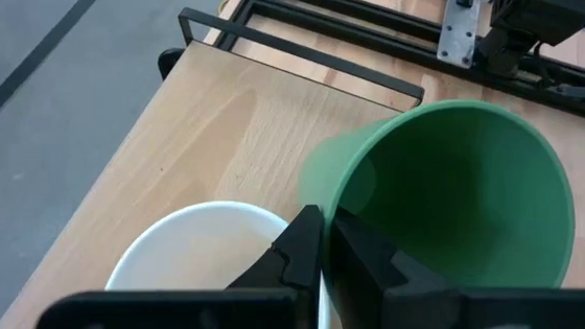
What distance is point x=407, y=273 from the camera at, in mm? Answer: It's roughly 64 millimetres from the lens.
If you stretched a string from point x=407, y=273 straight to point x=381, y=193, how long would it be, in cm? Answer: About 13.5 centimetres.
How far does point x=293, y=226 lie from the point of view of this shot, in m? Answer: That's 0.088 metres.
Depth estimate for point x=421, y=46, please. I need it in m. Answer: About 0.501 metres from the camera.
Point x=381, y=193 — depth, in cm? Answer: Roughly 19.6 centimetres from the viewpoint.
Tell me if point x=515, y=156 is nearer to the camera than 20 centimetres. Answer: yes
